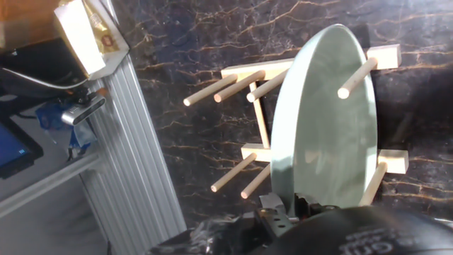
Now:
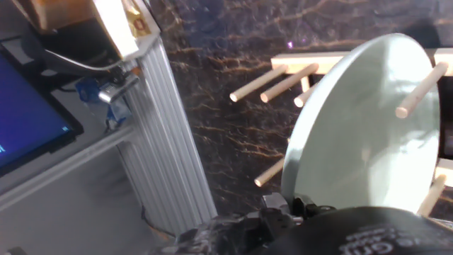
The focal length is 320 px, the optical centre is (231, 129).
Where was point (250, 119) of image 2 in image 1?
[225, 132]
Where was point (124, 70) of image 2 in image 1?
[90, 91]
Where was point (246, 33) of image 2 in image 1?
[219, 44]
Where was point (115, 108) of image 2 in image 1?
[78, 133]
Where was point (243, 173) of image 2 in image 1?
[219, 192]
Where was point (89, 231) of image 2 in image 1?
out of view
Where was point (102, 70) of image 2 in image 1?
[66, 89]
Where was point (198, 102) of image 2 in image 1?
[170, 119]
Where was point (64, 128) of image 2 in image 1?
[21, 151]
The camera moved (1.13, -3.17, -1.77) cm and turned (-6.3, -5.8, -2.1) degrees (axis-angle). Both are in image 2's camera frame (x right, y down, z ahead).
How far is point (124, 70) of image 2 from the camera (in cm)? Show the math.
In image 1: (90, 91)
Lens distortion: small
Without the rotation = (90, 91) rotated by (6.3, 5.8, 2.1) degrees = (127, 52)
Parallax in y = 52 − 70 = -18 px
Pixels from centre = 52 − 129 = -77 px
Depth = (focal length × move down − pixels from centre × move ahead) ÷ parallax = (320 × (-3.17) − (-77) × (-1.77)) ÷ (-18) = (-1014.4 − 136.29) ÷ (-18) = -1150.69 ÷ (-18) = 63.9 cm
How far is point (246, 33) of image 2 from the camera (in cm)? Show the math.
In image 1: (219, 44)
Lens distortion: small
Without the rotation = (219, 44) rotated by (6.3, 5.8, 2.1) degrees = (256, 5)
Parallax in y = 5 − 33 = -28 px
Pixels from centre = 5 − 129 = -124 px
Depth = (focal length × move down − pixels from centre × move ahead) ÷ parallax = (320 × (-3.17) − (-124) × (-1.77)) ÷ (-28) = (-1014.4 − 219.48) ÷ (-28) = -1233.88 ÷ (-28) = 44.1 cm
